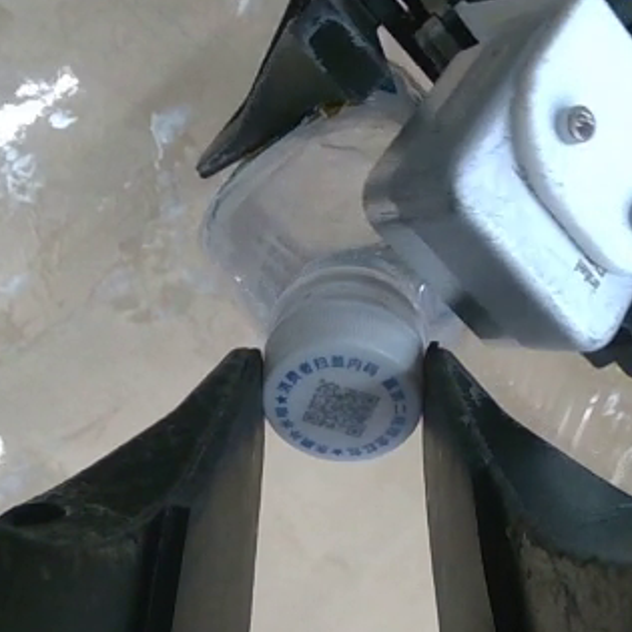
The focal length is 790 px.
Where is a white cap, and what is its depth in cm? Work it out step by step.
Location: (346, 344)
Edge pixels: (344, 269), (344, 460)
Span in the image = 460 - 269 = 191 px
True span ≈ 3.5 cm
Distance = focal length * true span / span in the image = 790 * 3.5 / 191 = 14.5 cm
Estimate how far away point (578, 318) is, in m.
0.12
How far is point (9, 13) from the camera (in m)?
0.32
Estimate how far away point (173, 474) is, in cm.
8.7
